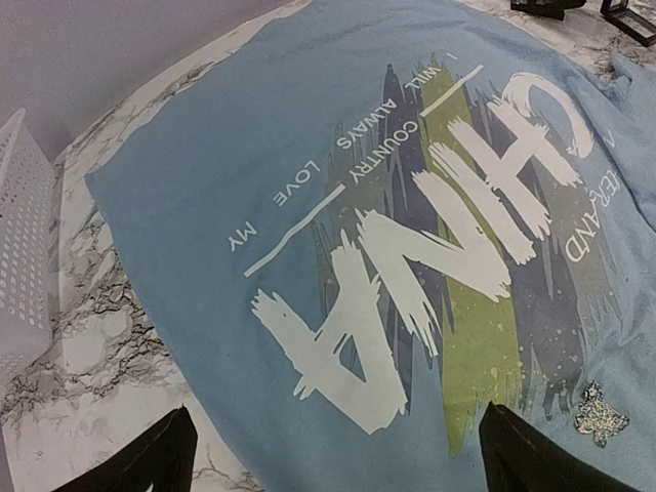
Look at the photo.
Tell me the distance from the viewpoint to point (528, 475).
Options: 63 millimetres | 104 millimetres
63 millimetres
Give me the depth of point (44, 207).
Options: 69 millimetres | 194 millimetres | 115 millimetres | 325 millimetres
325 millimetres
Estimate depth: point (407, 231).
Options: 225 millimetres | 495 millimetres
225 millimetres
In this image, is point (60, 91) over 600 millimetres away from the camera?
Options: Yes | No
No
